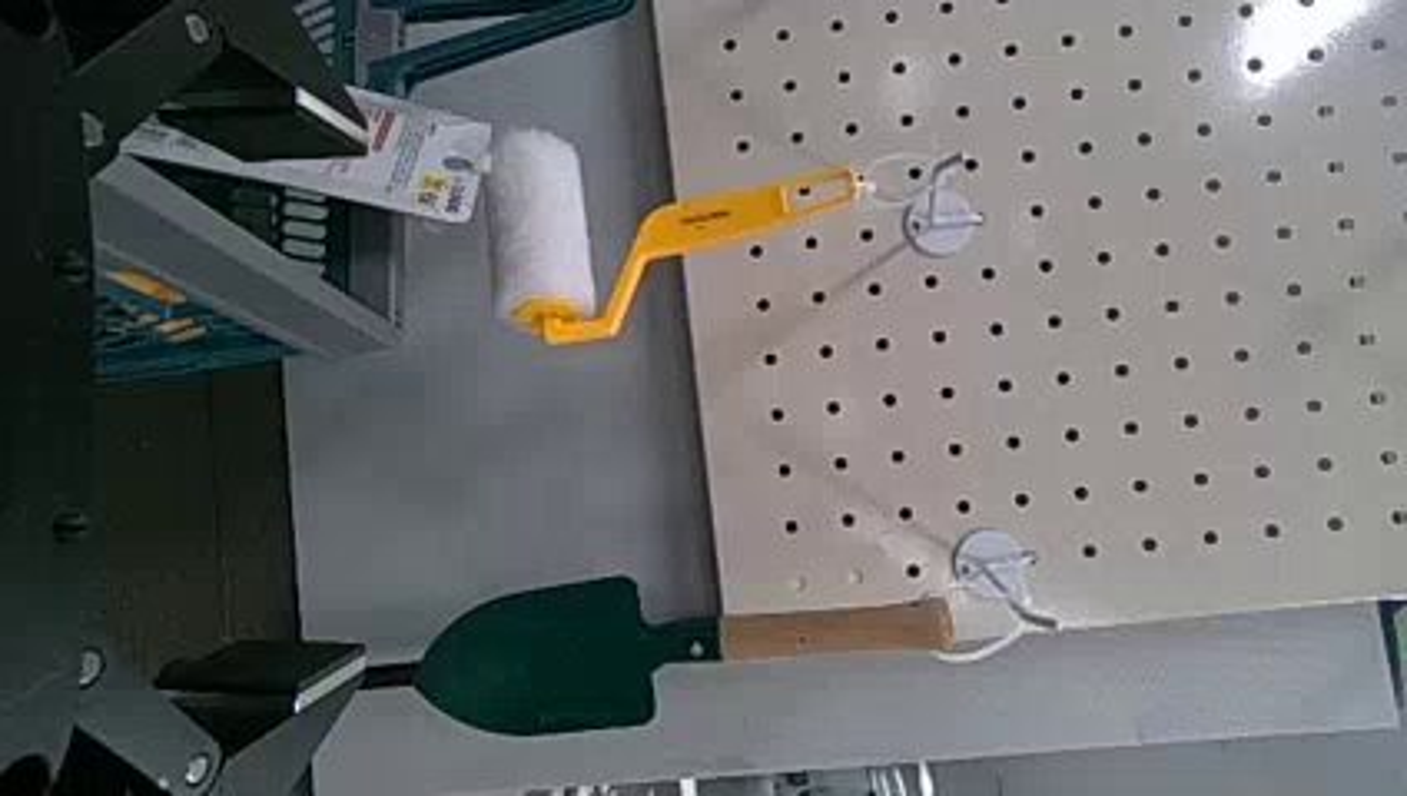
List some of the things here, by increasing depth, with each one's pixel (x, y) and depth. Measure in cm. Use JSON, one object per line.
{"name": "white product package", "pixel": [426, 164], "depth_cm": 29.5}
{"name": "white pegboard", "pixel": [1166, 359], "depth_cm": 35.6}

